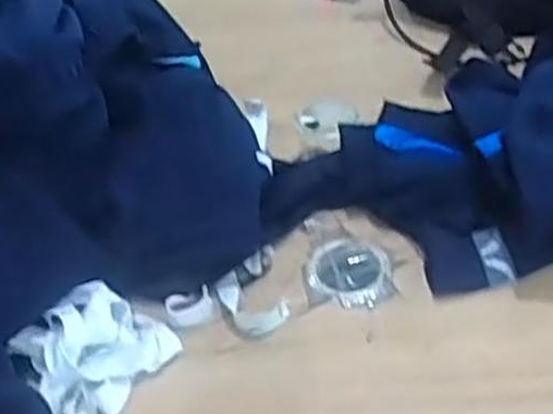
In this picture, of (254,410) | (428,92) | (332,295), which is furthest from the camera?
(428,92)

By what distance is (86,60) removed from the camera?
1.921 feet

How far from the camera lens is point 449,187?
678 millimetres

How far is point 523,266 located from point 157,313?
0.945ft

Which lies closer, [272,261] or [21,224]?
[21,224]

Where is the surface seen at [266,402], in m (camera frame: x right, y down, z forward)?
(-0.007, 0.139, 0.582)

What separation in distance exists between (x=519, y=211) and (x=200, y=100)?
28.9 cm

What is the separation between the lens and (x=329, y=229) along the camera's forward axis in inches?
27.26

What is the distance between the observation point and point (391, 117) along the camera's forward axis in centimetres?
72.2

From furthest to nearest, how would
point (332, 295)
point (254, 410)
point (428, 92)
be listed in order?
point (428, 92), point (332, 295), point (254, 410)

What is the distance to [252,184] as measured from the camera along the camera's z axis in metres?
0.67

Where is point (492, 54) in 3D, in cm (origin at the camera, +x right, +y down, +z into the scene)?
(22.4, -15.8, 83.9)

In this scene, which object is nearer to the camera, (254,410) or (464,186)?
(254,410)

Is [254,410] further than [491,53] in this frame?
No

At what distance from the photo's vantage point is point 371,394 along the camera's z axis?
0.58 m

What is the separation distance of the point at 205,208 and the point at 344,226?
0.398 ft

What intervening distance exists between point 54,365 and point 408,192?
311 mm

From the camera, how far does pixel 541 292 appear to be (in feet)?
2.06

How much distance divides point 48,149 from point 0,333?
0.14 m

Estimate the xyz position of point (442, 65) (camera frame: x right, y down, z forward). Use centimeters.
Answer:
(16.9, -14.4, 82.6)

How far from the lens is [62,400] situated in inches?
22.84

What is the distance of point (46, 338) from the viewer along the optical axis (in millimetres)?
588

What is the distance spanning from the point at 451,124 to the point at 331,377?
25.2cm
